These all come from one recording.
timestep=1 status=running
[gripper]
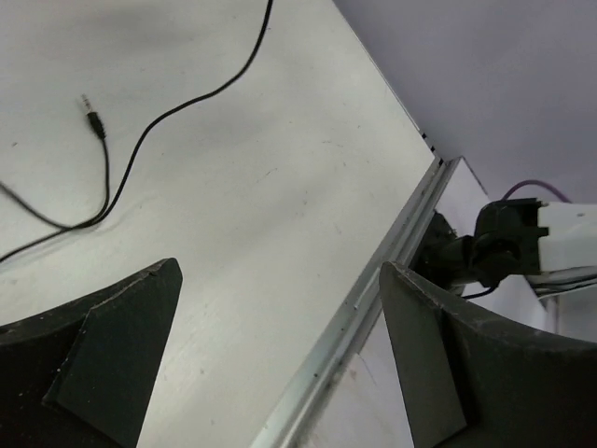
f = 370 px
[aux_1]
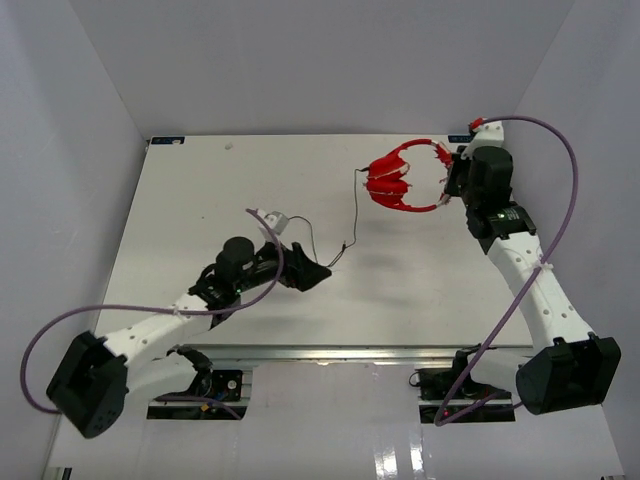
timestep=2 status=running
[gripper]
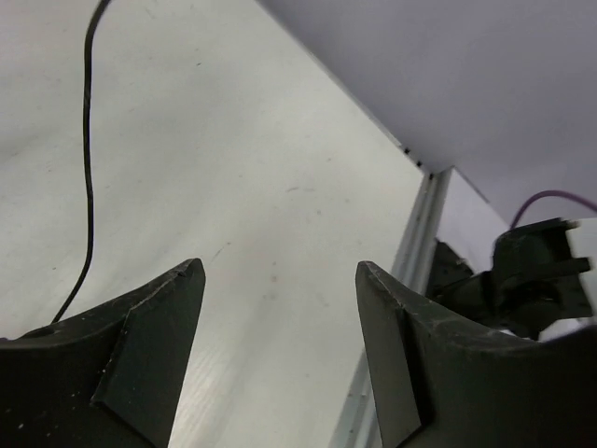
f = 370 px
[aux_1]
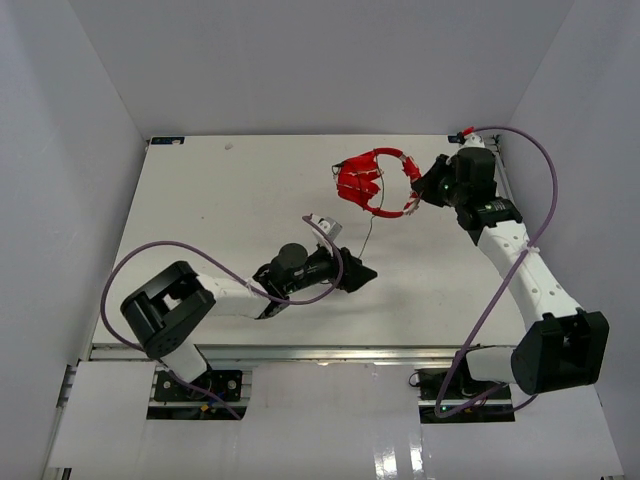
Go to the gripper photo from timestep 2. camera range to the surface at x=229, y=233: 30.4 cm
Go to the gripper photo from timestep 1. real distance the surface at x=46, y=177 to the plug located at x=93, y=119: 6.1 cm
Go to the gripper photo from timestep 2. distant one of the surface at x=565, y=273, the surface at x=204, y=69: The surface at x=204, y=69
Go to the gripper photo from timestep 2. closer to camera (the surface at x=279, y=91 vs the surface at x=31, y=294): The surface at x=31, y=294
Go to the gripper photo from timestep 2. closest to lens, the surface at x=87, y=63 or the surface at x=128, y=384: The surface at x=128, y=384
